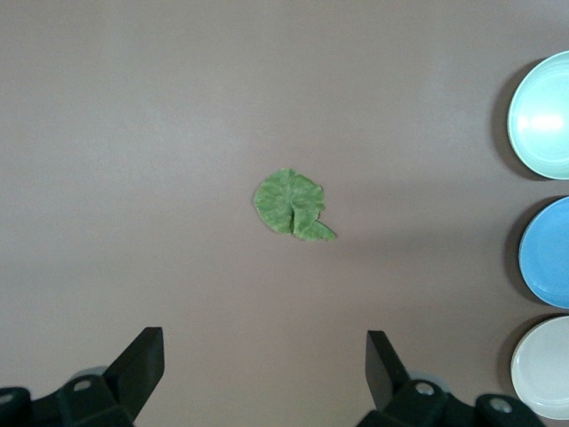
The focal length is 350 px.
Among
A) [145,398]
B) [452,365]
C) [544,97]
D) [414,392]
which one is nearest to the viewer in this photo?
[414,392]

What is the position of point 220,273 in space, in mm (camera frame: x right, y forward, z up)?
(-116, 602, -98)

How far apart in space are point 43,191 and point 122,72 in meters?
0.243

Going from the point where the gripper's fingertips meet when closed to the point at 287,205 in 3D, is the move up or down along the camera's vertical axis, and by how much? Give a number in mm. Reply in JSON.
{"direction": "up", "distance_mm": 83}

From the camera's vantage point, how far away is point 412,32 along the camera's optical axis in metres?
0.547

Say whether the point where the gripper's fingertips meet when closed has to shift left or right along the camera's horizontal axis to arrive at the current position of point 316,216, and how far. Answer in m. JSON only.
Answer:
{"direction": "right", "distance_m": 0.060}

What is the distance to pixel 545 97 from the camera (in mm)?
549

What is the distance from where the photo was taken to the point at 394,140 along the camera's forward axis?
1.873 ft

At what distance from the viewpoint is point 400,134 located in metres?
0.569

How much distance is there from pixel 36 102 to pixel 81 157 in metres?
0.112

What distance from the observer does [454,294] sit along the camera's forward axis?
60.8 cm

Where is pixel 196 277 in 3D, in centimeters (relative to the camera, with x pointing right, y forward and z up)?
(-16.0, 60.3, -10.5)

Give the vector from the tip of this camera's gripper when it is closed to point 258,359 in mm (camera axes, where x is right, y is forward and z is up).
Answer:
(-43, 461, -197)

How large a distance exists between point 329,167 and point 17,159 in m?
0.524

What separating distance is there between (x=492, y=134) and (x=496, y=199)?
11.0 centimetres

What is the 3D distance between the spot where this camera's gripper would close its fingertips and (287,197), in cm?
42.7

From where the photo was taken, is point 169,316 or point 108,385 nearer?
point 108,385

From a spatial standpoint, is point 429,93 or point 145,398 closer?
point 145,398

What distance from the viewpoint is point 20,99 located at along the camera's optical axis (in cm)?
56.0

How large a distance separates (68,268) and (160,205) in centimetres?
20.3

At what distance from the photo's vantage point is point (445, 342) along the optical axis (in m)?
0.621

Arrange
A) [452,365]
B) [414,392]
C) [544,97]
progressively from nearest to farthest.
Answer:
[414,392] < [544,97] < [452,365]

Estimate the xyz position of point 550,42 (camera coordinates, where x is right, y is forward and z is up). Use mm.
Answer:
(422, 549, 280)

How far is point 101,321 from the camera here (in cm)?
61.5

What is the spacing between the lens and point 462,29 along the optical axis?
1.791ft

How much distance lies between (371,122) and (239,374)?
0.503 metres
